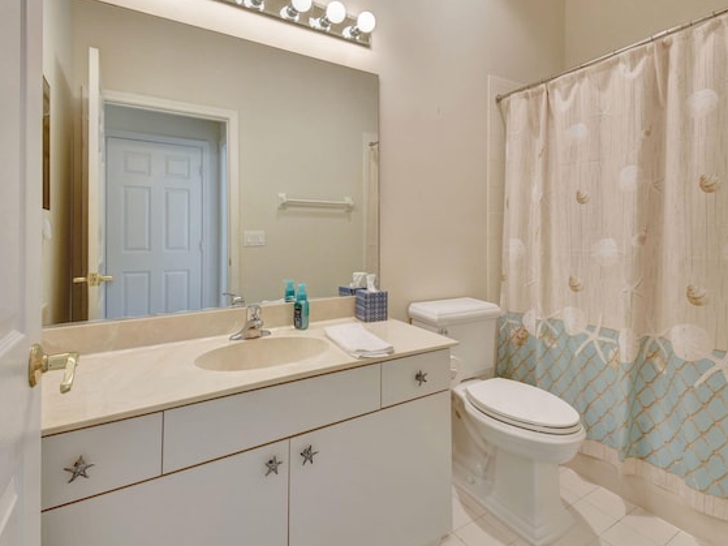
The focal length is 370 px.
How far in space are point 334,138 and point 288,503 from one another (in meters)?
1.35

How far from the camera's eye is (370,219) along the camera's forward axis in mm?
1678

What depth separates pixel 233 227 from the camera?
1.42 meters

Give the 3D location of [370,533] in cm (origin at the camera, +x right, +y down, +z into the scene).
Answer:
(2, 82, 116)

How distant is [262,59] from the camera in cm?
144

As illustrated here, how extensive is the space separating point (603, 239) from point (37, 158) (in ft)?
6.07

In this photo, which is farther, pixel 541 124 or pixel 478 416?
pixel 541 124

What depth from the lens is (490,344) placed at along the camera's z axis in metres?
1.83

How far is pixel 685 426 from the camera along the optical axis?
1351mm

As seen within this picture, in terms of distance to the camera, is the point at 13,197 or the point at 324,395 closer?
the point at 13,197

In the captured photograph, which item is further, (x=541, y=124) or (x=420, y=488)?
(x=541, y=124)

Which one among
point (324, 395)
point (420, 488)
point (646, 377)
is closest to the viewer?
point (324, 395)

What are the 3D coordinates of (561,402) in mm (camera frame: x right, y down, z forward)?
(798, 519, 1463)

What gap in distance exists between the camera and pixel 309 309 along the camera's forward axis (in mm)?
1533

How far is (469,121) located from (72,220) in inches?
70.3

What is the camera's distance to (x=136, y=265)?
1.26 metres

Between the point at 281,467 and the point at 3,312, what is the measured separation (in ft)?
2.41

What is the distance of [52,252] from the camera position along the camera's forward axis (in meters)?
1.12

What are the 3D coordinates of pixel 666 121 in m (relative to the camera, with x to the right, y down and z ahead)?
(1.18, -0.59, 1.40)

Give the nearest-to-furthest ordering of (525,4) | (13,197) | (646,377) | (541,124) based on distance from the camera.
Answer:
1. (13,197)
2. (646,377)
3. (541,124)
4. (525,4)

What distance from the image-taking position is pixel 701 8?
1728mm

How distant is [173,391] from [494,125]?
1.97 m

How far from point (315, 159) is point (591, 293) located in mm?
1357
